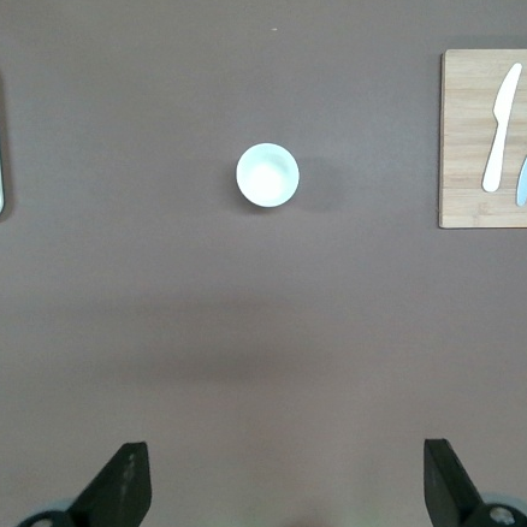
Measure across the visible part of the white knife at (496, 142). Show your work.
Physical size ~ 16.4 cm
Edges: (488, 190), (511, 67)
Size in pixels = sqrt((511 - 488)**2 + (190 - 67)**2) = 125 px
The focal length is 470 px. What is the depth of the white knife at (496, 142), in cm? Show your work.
Depth = focal length * physical size / size in pixels = 470 * 16.4 / 125 = 61.7 cm
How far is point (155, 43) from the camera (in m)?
0.618
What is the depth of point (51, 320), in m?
0.666
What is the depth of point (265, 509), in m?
0.710
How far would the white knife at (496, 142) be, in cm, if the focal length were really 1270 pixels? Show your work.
Depth = focal length * physical size / size in pixels = 1270 * 16.4 / 125 = 166.6 cm
